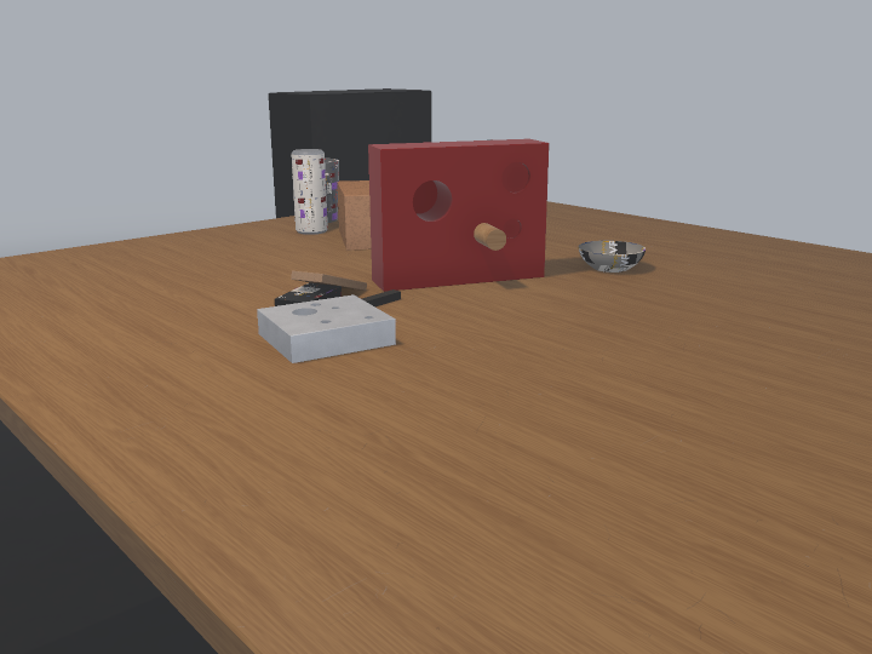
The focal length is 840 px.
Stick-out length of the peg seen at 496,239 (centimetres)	4
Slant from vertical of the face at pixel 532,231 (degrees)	0
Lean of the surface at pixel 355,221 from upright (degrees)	0
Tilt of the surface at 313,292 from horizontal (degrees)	1
